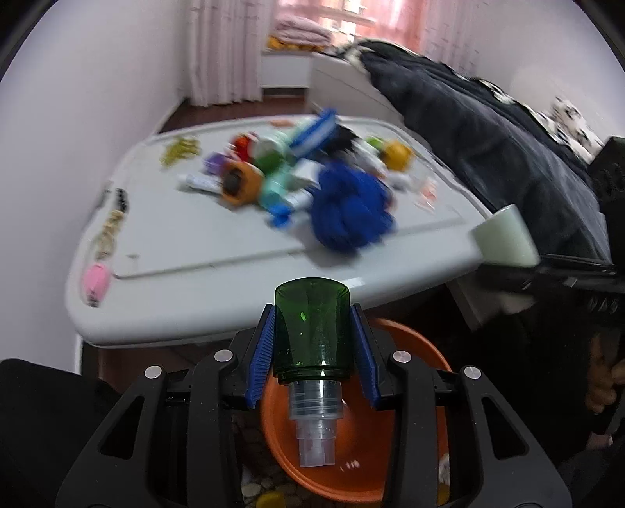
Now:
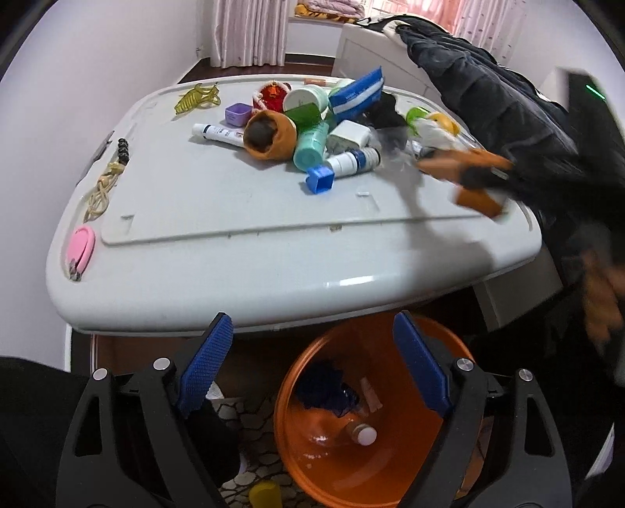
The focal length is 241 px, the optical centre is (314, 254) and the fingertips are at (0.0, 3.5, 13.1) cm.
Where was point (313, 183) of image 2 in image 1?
[275, 219]
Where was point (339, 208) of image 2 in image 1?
[296, 237]
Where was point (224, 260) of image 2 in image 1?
[210, 284]
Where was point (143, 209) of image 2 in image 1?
[146, 249]
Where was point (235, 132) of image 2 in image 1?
[214, 181]
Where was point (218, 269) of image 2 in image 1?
[206, 291]
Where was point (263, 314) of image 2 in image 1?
[242, 322]
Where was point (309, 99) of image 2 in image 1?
[271, 147]
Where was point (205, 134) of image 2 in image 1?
[189, 184]
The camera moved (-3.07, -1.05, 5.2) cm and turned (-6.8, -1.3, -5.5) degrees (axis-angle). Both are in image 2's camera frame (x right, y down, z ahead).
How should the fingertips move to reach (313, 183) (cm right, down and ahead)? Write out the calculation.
In image 1: (275, 219)
Lens distortion: small
Without the rotation = (275, 219) rotated by (6.8, 1.3, 5.5) degrees = (285, 186)
Parallax in x = 285 - 313 = -28 px
Pixels from centre = 285 - 314 = -29 px
Depth = (focal length * move right - pixels from centre * move ahead) / parallax = (241 * (-3.07) - (-29) * 5.2) / (-28) = (-739.87 - (-150.8)) / (-28) = -589.07 / (-28) = 21.0 cm
Right of the camera ~ 0.0 cm
Down from the camera ~ -6.4 cm
From the fingertips = (right, down, depth) - fingertips = (0.0, -6.4, 21.0) - (0.0, 3.5, 13.1) = (0.0, -9.9, 7.9) cm
Is that point where the fingertips would close? no
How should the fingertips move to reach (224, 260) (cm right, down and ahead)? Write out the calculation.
In image 1: (210, 284)
Lens distortion: too large to triangulate
Depth by eye ~ 16.5 cm
Right of the camera ~ -6.5 cm
Down from the camera ~ 0.5 cm
From the fingertips = (right, down, depth) - fingertips = (-6.5, 0.5, 16.5) - (0.0, 3.5, 13.1) = (-6.5, -3.0, 3.4) cm
Is that point where the fingertips would close? no
